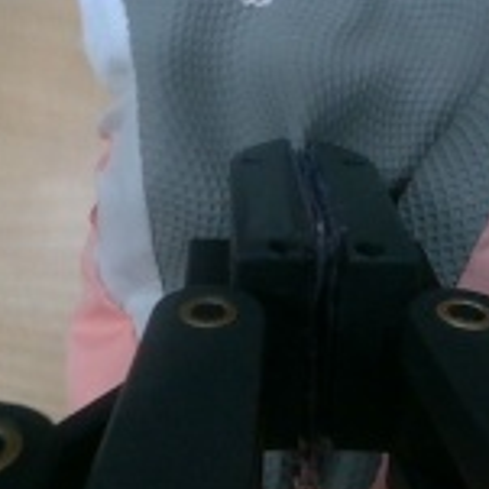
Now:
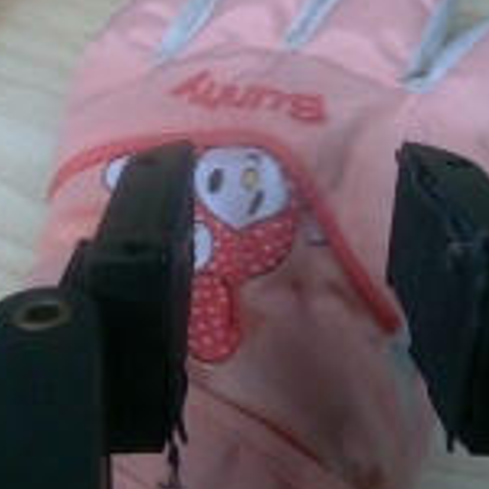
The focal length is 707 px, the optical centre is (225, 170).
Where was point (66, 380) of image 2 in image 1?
on the gripper
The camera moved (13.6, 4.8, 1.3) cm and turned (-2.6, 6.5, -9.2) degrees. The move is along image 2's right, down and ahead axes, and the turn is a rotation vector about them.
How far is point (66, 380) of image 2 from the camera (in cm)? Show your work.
Match in image 1: it moves with the camera, so can't triangulate
Depth: about 6.0 cm
